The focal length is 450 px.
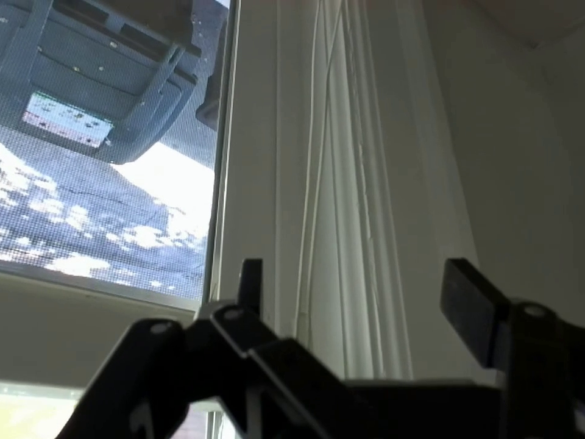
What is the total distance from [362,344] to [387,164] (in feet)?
0.389

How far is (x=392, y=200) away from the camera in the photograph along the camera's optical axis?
0.282 m

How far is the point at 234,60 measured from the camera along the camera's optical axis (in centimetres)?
32.3

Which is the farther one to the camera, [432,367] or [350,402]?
[432,367]

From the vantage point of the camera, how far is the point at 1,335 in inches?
6.73

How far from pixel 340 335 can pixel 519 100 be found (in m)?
0.477

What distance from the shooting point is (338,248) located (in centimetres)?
26.9

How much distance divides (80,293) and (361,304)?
0.143 m

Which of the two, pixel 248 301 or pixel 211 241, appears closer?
pixel 248 301

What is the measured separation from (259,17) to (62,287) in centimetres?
26.3

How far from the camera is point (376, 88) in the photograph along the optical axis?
32.2 centimetres

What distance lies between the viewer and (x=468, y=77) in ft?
1.675

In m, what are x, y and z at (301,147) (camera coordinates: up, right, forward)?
(0.051, 0.006, 0.316)

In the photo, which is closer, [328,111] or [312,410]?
[312,410]

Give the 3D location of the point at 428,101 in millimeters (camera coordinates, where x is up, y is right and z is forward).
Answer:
(93, 107, 359)

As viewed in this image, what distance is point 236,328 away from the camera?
114mm

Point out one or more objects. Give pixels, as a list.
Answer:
- cord (307, 208)

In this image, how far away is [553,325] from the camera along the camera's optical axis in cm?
11.8
